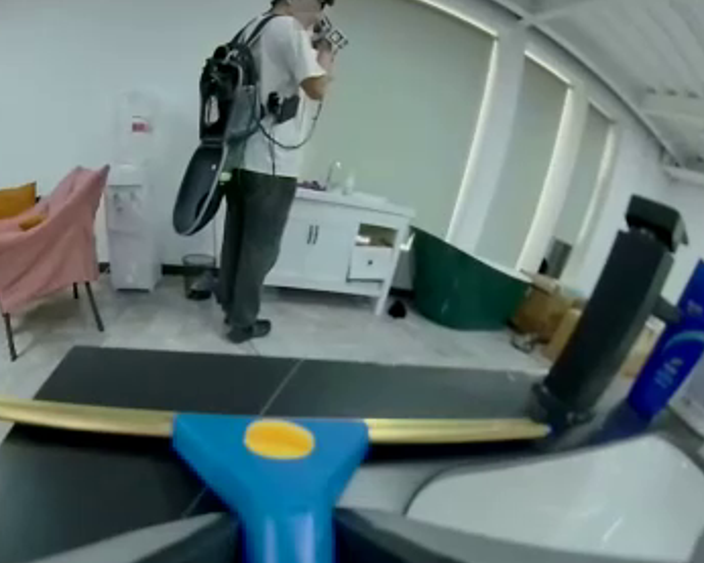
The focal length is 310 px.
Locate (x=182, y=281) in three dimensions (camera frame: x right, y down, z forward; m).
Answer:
(-1.216, -0.046, 2.034)

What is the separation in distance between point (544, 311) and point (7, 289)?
353.2 centimetres

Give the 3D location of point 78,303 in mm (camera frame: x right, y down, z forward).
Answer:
(-1651, 44, 1429)

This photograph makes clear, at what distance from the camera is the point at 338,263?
2.069 meters

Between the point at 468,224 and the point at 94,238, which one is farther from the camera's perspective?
the point at 468,224

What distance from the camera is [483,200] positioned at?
2.790 m

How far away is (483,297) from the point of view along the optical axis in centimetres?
236.7

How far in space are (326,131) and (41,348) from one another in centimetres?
229.8

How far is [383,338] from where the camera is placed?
195.9cm

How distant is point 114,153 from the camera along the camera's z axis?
61.21 inches

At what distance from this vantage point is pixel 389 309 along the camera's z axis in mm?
2352

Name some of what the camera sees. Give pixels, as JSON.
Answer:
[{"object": "squeegee", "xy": [283, 515]}]

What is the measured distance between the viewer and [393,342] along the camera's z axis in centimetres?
194.5

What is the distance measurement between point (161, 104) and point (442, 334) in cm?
245.2

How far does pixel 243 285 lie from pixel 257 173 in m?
0.502

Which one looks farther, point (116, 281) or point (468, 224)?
point (468, 224)

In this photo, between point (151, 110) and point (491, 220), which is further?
point (491, 220)

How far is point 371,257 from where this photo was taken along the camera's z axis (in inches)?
83.33
